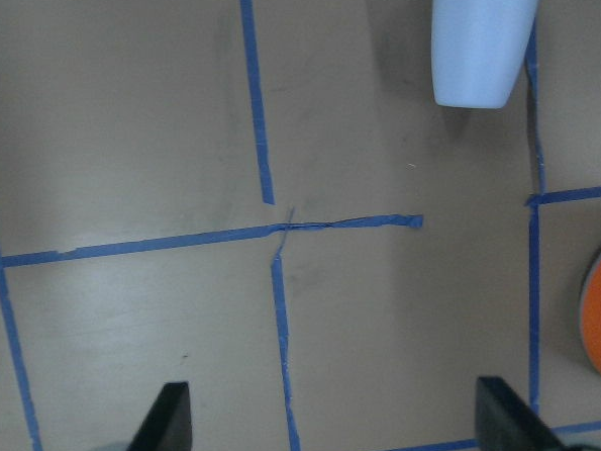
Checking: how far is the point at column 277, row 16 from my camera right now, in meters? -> 0.39 m
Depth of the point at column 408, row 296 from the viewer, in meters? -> 0.44 m
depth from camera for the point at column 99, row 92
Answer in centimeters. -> 39 cm
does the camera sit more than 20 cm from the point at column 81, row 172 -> Yes
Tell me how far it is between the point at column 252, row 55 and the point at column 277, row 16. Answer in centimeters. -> 4 cm
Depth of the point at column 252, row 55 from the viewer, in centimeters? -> 39 cm
